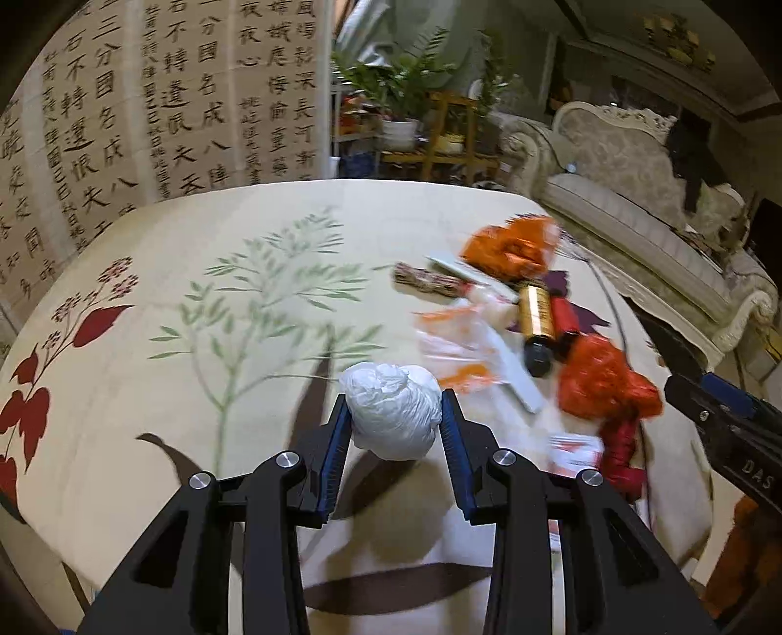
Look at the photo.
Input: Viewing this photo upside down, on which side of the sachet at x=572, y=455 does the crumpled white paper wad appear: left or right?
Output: right
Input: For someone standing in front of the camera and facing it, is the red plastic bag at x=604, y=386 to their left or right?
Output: left
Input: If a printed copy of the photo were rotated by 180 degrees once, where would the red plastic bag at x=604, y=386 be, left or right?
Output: left
